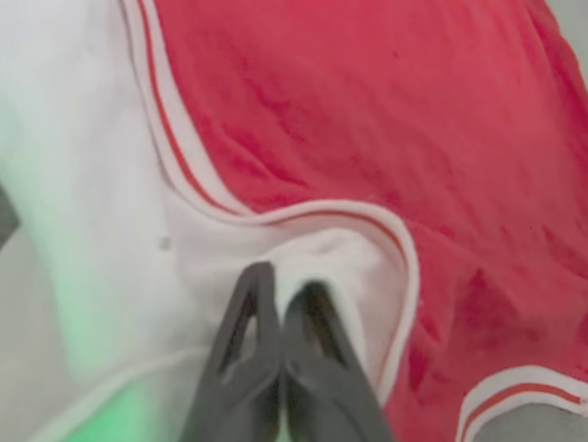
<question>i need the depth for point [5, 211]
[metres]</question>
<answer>0.11m, roughly.</answer>
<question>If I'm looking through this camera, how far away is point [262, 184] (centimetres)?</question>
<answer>Estimated at 15cm.</answer>
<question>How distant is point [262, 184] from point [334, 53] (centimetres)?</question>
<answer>Roughly 6cm.</answer>
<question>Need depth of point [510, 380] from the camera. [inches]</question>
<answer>It's about 9in away.</answer>
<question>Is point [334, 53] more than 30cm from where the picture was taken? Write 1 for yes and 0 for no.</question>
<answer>0</answer>
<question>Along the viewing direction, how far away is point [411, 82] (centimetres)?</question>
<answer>It's about 22cm away.</answer>
